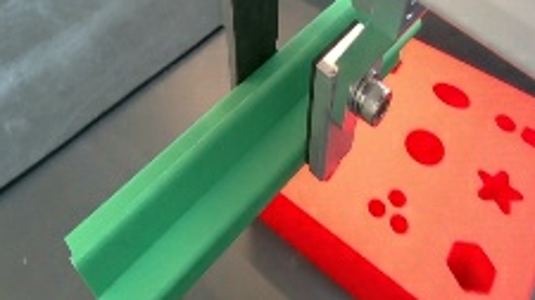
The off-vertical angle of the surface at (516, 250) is 89 deg.
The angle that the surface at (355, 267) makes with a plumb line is 0 deg.
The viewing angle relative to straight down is 45 deg.
